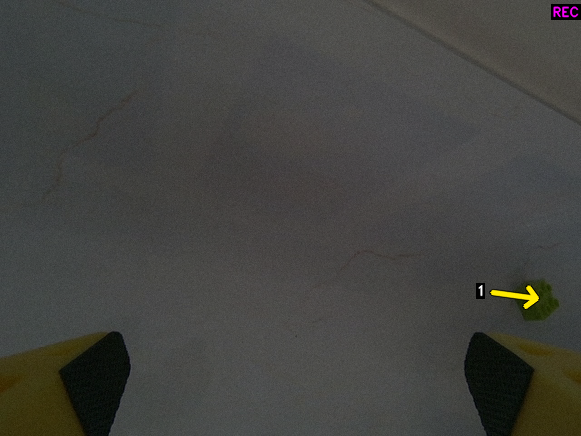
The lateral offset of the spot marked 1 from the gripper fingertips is 242 mm to the right.
